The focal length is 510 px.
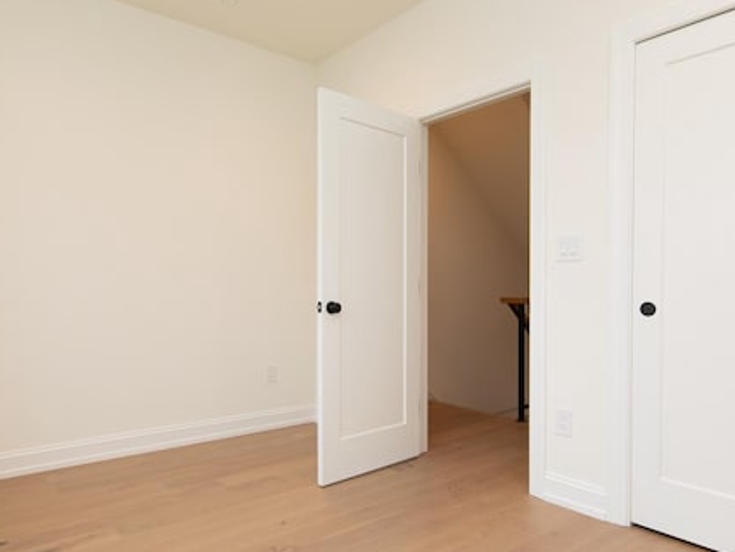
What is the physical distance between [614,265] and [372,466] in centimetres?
155

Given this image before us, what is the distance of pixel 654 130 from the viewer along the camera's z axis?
2081 mm

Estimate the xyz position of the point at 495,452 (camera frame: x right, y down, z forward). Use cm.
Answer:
(75, 105, 297)

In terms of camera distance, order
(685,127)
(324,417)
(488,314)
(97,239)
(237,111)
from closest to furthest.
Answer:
1. (685,127)
2. (324,417)
3. (97,239)
4. (237,111)
5. (488,314)

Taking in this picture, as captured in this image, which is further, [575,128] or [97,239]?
[97,239]

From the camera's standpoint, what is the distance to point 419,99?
120 inches

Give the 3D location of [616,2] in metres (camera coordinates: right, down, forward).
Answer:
(1.02, -1.11, 2.21)

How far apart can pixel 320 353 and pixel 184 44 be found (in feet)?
7.30

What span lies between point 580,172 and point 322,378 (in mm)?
1512

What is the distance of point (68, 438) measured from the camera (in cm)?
277

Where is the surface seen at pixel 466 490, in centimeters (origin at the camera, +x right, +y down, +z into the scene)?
(47, 104, 241)

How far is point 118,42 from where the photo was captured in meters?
3.06

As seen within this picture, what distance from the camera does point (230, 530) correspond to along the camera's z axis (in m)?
1.99

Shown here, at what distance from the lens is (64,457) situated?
2733 millimetres

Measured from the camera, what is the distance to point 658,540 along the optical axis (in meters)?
1.94

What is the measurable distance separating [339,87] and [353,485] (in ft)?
8.75

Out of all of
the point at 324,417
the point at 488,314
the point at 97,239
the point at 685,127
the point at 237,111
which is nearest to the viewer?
the point at 685,127

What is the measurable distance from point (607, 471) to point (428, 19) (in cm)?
253

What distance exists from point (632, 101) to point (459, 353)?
3.01 metres

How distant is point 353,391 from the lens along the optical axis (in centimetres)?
263

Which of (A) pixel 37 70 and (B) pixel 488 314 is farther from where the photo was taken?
(B) pixel 488 314

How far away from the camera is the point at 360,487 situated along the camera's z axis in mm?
2464

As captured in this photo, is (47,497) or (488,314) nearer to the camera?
(47,497)
